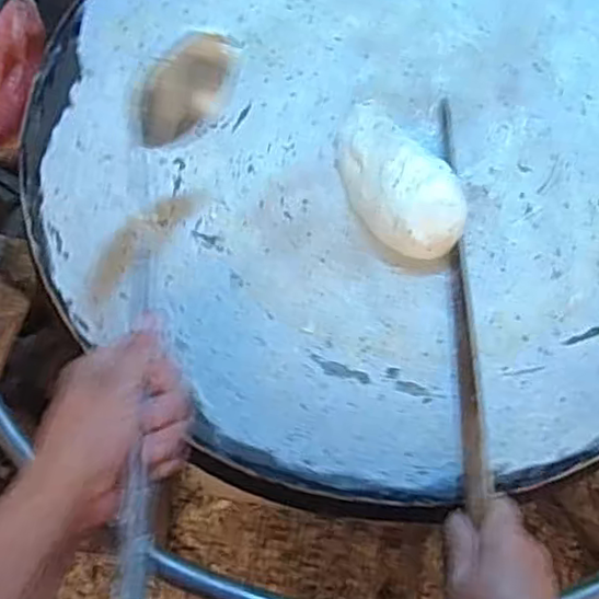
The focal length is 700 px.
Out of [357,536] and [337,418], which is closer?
[337,418]

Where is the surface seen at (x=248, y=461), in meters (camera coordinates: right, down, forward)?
(-0.035, 0.116, 0.519)

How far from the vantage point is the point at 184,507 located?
132.8 centimetres

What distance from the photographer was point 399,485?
512 mm

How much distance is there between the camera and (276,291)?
0.560 m

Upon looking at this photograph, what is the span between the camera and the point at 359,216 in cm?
57.4

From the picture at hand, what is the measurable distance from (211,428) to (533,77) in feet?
1.404

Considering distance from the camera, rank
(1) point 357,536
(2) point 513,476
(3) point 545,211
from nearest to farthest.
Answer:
(2) point 513,476 < (3) point 545,211 < (1) point 357,536

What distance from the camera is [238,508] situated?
1.323 m

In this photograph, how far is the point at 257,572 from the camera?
1.304 m

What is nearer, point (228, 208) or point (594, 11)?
point (228, 208)

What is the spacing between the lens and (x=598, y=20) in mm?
656

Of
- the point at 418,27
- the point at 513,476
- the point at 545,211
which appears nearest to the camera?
the point at 513,476

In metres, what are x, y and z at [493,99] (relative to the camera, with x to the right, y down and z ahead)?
(0.180, -0.185, 0.618)

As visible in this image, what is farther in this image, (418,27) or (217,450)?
(418,27)

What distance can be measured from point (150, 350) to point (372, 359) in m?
0.186

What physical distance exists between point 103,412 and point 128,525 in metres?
0.067

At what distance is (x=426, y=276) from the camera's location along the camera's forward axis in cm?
56.0

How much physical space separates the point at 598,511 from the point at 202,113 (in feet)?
2.784

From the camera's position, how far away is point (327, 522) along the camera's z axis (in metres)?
1.313

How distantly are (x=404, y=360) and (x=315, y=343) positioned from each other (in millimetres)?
70

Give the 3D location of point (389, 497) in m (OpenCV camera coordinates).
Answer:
(0.067, 0.142, 0.511)

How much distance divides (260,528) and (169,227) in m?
0.883
